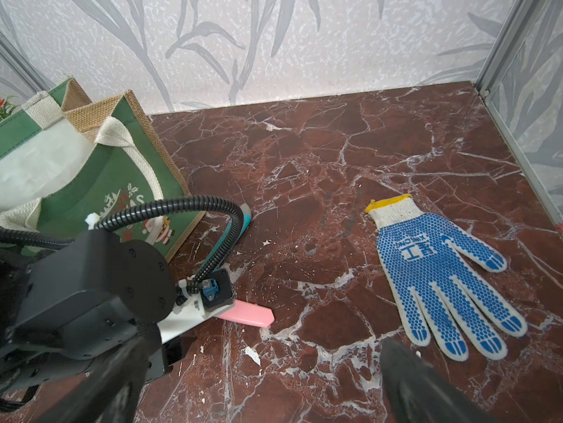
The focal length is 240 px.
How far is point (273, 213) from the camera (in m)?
0.436
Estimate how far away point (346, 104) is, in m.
0.565
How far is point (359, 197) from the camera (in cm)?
41.9
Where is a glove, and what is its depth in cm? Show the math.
Position in the image: (439, 289)
Endpoints: (393, 294), (503, 258)
Span in pixels = √((503 − 393)² + (294 − 258)²) = 116 px
Real span ≈ 15.0 cm
Distance from the camera = focal length × real span ÷ span in pixels = 240 × 15.0 ÷ 116 = 31.0 cm
